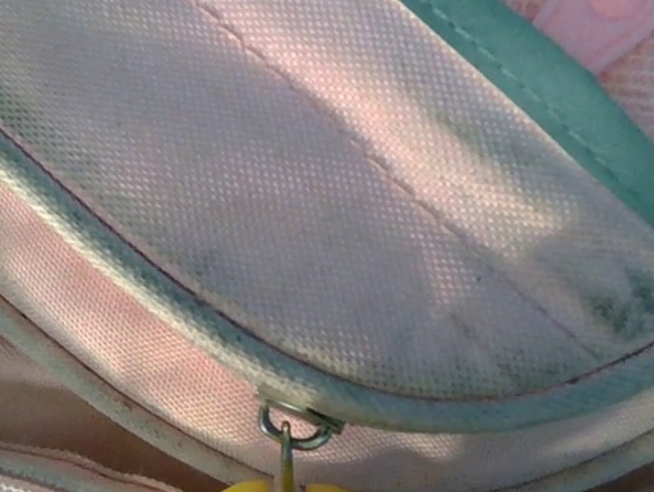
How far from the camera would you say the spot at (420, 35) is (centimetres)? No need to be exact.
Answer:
9 centimetres
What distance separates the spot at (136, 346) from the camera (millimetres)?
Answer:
103 millimetres
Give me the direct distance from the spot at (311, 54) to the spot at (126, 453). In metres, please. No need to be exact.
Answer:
0.08 metres
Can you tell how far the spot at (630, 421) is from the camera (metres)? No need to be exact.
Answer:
0.09 metres
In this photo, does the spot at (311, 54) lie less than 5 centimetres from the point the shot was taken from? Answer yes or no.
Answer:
no
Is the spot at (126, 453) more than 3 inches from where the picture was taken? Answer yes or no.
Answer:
yes
